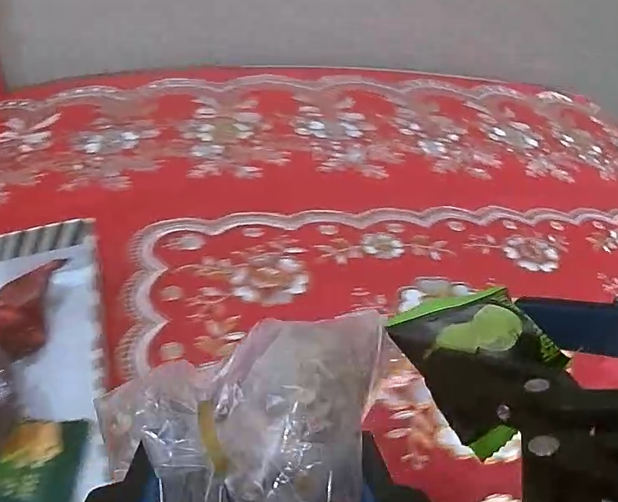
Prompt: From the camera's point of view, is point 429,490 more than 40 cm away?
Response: No.

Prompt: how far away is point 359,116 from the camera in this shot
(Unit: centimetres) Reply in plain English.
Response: Around 50.8 cm.

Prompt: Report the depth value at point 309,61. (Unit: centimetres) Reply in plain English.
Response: The depth is 61.4 cm.

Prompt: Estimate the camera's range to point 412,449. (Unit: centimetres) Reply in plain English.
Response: Close to 23.0 cm.

